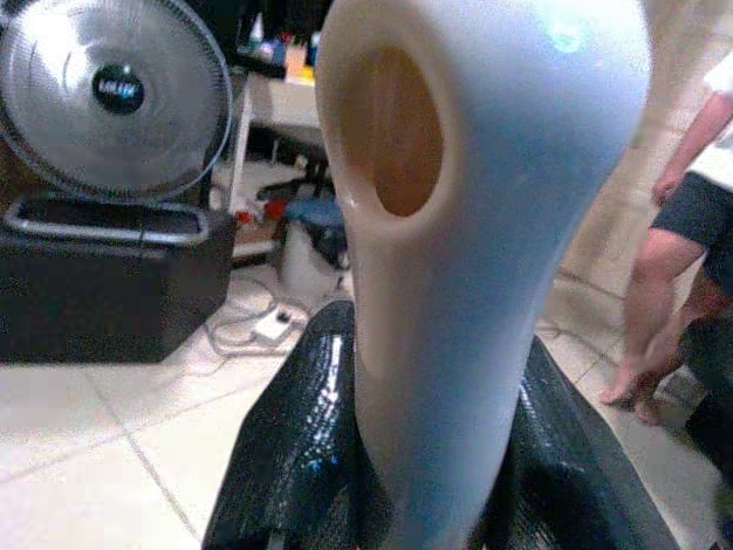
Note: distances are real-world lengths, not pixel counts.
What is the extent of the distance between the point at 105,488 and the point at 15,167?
26.42 inches

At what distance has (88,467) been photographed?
0.817 m

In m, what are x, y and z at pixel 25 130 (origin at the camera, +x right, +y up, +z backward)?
(-0.594, 0.252, -0.829)

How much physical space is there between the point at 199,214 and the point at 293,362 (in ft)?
3.637

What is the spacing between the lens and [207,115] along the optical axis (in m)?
0.957

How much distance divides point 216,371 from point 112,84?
24.20 inches

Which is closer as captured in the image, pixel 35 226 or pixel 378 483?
pixel 378 483

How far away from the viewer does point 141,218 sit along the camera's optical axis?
3.314 feet

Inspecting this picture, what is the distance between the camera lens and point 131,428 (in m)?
0.895

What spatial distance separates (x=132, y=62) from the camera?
2.879 ft

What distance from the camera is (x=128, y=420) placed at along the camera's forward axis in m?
0.907

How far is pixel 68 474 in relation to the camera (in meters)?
0.800

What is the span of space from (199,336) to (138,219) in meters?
0.322

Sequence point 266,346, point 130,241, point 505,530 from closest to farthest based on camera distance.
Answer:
point 505,530 → point 130,241 → point 266,346

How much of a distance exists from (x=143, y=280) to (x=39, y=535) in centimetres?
44.8

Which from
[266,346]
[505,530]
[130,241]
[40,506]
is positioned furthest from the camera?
[266,346]

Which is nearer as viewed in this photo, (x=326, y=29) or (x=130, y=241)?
(x=326, y=29)

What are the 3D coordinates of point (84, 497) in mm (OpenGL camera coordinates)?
(-460, -365, -776)

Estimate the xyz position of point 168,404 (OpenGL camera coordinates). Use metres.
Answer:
(-0.401, -0.262, -0.960)

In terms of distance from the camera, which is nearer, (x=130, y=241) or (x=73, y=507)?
(x=73, y=507)

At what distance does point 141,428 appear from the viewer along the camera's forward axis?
900 mm

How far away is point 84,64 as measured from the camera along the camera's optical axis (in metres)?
0.845
